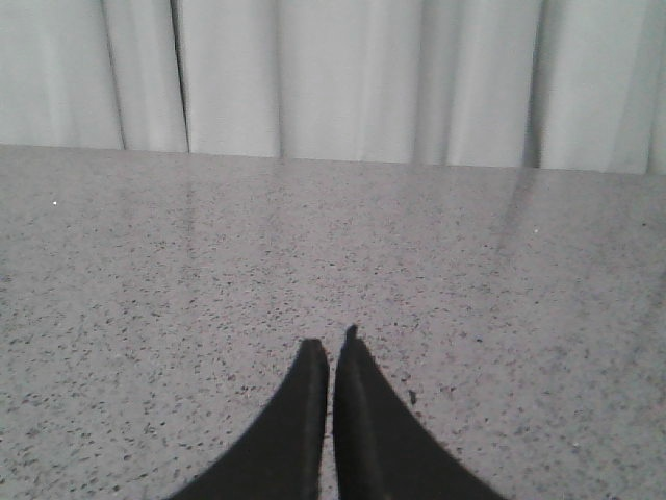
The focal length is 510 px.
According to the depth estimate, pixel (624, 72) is 57.0 centimetres from the camera.
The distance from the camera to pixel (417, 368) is 25.8 centimetres.
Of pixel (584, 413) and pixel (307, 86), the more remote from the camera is pixel (307, 86).
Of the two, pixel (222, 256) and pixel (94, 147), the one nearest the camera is pixel (222, 256).
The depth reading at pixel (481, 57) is 56.2 centimetres.
